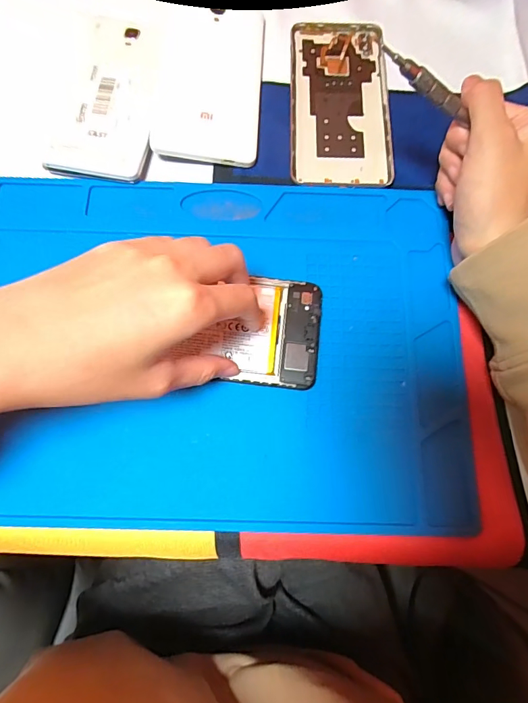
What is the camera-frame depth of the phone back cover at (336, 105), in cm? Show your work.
Opposite edges: (342, 23), (344, 186)
True size parallel to the image plane ≈ 12.7 cm
Apparent size = sqrt((344 - 342)^2 + (186 - 23)^2) = 163 px
Focal length ≈ 410 px
Depth = focal length * true size / apparent size = 410 * 12.7 / 163 = 31.9 cm
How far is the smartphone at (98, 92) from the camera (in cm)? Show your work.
Opposite edges: (126, 21), (91, 177)
True size parallel to the image plane ≈ 11.9 cm
Apparent size = sqrt((126 - 91)^2 + (177 - 21)^2) = 160 px
Depth = focal length * true size / apparent size = 410 * 11.9 / 160 = 30.5 cm
